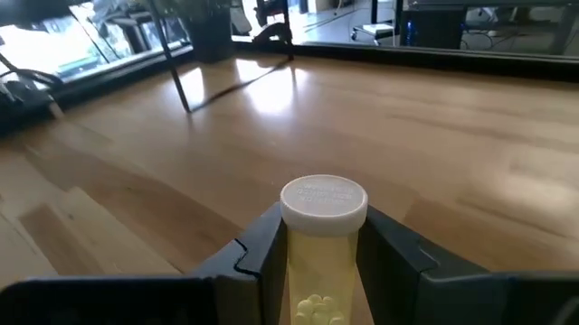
Please check if the white cap's width goes beyond 10 mm. -> yes
Need depth of the white cap from the camera. [millimeters] Just the number. -> 85
